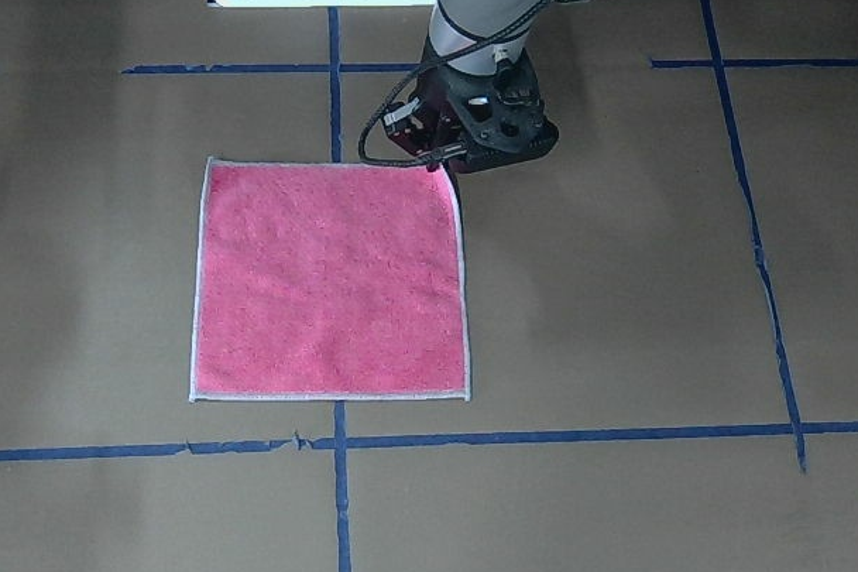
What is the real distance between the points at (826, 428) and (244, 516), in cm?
51.1
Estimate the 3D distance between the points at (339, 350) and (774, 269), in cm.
41.9
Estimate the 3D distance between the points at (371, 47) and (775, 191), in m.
0.433
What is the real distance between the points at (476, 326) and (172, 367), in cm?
27.1
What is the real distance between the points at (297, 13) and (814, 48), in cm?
54.9
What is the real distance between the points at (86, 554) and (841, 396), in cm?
66.7
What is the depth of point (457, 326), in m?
0.883
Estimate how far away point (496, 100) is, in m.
0.756
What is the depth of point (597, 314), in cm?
89.3
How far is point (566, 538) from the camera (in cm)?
81.0
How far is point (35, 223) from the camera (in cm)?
91.2
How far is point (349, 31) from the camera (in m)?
1.015
